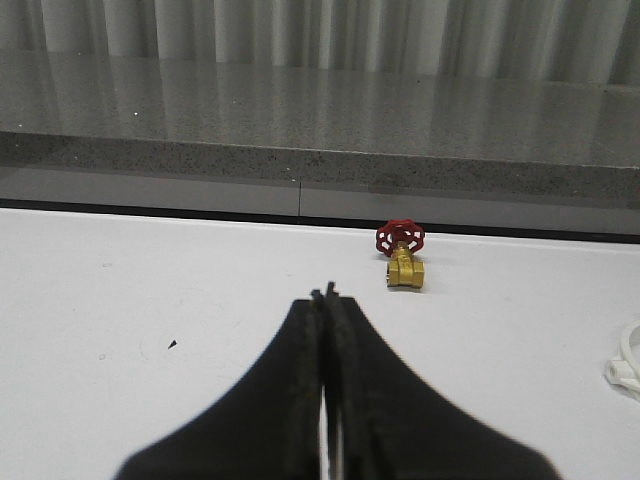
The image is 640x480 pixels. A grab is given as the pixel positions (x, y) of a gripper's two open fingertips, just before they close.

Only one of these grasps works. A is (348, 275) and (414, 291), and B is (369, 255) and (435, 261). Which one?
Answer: B

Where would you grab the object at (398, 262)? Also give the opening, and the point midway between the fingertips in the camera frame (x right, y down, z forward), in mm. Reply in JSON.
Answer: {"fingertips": [[363, 243], [425, 257]], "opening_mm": 66, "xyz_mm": [76, 34, 512]}

